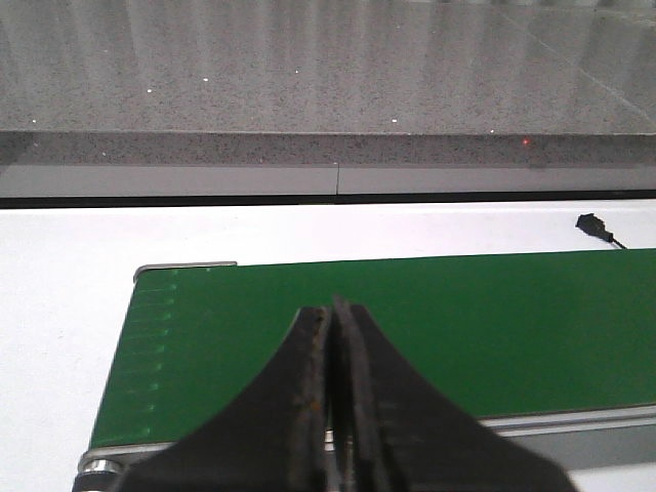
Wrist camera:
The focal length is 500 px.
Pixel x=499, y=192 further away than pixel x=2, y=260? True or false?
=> True
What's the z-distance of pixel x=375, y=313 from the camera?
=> About 37.3 centimetres
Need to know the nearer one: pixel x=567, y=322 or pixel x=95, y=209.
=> Pixel x=567, y=322
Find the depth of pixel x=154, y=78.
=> About 65.9 centimetres
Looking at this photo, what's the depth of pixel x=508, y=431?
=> About 31.0 centimetres
